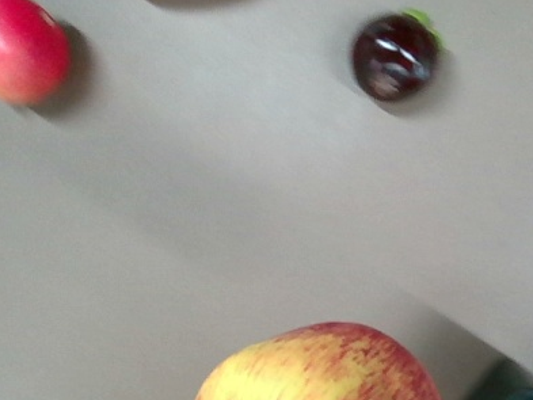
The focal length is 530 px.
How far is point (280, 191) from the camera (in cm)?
42.2
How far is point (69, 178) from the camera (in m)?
0.448
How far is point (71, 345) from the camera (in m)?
0.469
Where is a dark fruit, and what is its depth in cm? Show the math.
Location: (398, 48)
Edge pixels: (355, 76), (437, 35)
Apparent span = √((437 − 355)² + (76 − 35)²) = 92 px
Real span ≈ 6.2 cm
Distance = focal length × real span / apparent span = 530 × 6.2 / 92 = 35.7 cm
